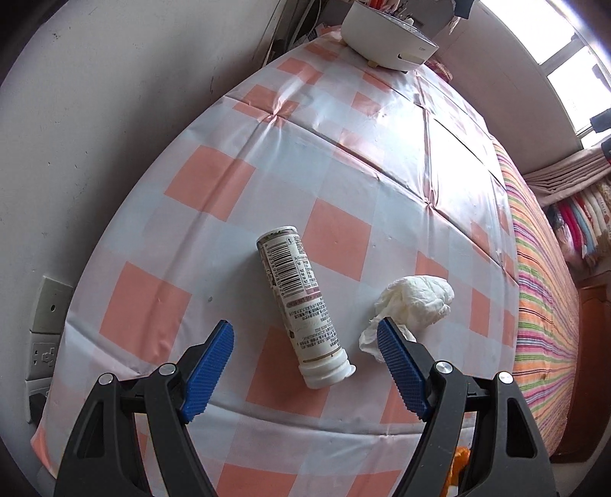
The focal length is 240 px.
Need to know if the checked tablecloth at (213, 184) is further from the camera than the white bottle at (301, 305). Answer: yes
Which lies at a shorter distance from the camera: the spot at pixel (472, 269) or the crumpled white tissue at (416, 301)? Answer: crumpled white tissue at (416, 301)
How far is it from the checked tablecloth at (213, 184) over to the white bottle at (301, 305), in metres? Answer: 0.112
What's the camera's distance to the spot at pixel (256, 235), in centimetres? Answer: 16.4
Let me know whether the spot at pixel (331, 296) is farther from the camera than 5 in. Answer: yes
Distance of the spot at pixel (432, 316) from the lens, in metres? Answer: 0.155
